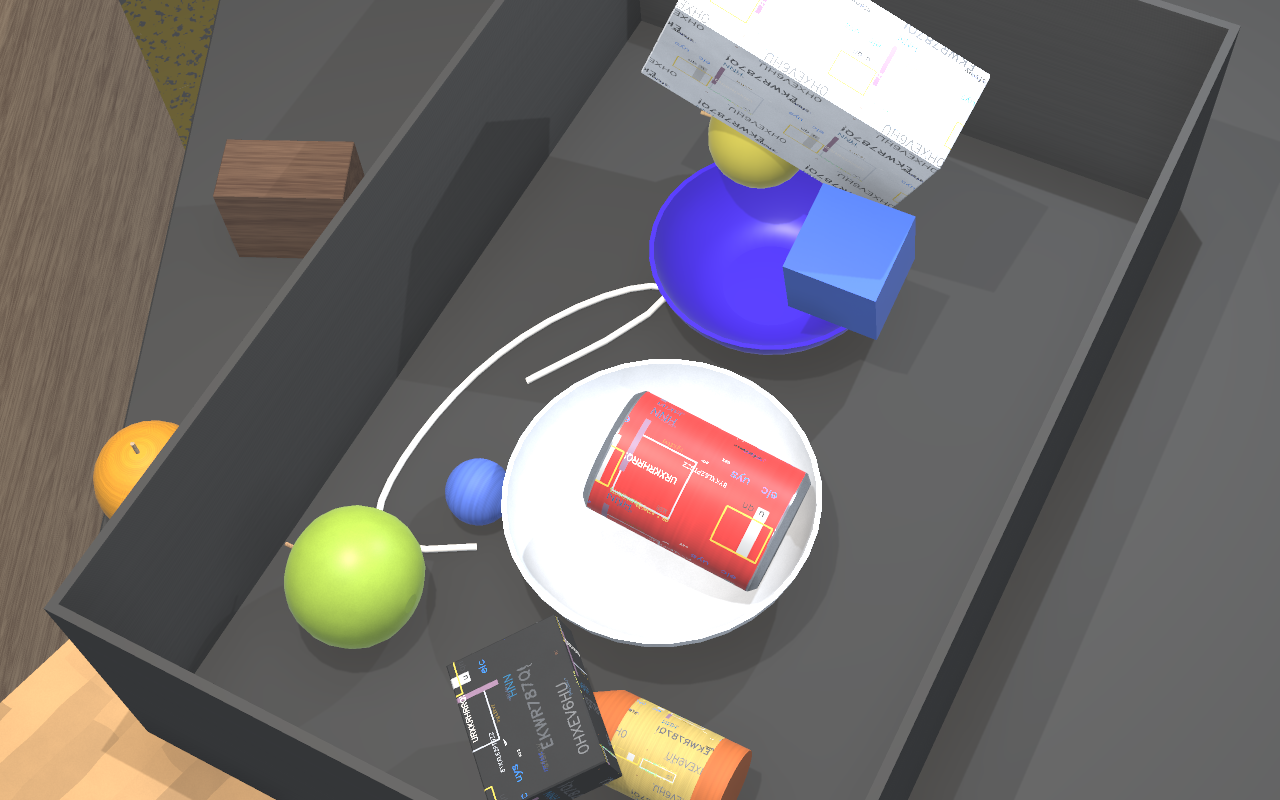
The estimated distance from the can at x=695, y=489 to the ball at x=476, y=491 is 5.7 inches.
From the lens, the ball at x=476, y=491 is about 40.4 inches away.
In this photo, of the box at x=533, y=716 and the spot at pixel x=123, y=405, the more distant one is the spot at pixel x=123, y=405.
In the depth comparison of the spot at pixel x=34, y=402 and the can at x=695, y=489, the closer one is the can at x=695, y=489.
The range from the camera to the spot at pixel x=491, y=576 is 40.9 inches.
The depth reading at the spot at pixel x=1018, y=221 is 45.2 inches.
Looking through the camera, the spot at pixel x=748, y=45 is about 37.6 inches away.
